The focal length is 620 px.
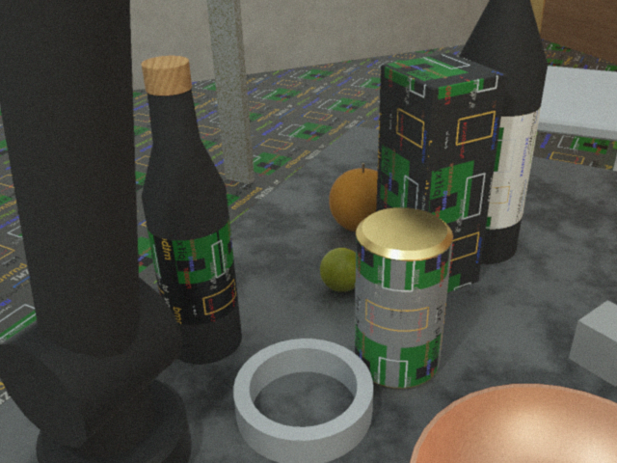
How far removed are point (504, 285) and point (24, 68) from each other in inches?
17.91

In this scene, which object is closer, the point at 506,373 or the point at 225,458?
the point at 225,458

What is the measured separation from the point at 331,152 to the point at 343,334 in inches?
14.59

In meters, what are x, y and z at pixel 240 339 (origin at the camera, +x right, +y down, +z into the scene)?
(-0.056, 0.088, 0.513)

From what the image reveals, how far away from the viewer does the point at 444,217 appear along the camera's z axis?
0.517m

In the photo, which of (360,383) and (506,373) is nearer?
(360,383)

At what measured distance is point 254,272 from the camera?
600 mm

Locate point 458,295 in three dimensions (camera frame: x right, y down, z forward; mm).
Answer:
(135, 58, 560)

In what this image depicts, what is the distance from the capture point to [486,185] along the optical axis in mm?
522

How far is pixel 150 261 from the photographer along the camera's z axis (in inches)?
68.69

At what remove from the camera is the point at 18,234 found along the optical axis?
1.892 meters

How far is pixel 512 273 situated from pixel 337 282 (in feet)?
0.562

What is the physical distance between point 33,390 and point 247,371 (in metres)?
0.152

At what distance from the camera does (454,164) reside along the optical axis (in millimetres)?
494

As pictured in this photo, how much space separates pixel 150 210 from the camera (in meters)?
0.430

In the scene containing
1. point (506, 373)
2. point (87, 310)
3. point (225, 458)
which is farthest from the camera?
point (506, 373)

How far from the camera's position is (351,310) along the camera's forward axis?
0.546m

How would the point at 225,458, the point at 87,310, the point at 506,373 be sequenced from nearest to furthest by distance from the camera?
the point at 87,310, the point at 225,458, the point at 506,373

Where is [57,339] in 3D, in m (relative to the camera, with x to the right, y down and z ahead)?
(-0.130, 0.056, 0.325)

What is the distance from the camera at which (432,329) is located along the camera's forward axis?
0.439 m

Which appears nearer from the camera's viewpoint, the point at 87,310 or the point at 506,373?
the point at 87,310

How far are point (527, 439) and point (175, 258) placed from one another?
266mm

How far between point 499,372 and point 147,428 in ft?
0.858
